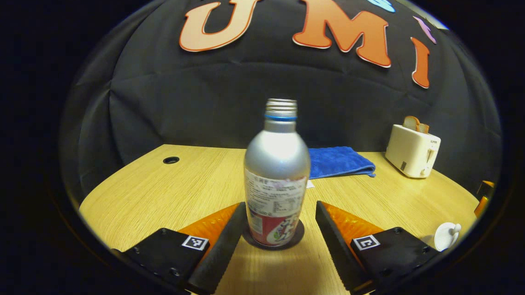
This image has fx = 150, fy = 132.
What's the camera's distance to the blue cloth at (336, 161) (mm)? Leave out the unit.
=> 377
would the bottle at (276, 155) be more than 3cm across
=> Yes
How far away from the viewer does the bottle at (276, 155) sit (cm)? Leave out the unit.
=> 10.1
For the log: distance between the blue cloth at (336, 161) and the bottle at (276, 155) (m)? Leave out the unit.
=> 0.320
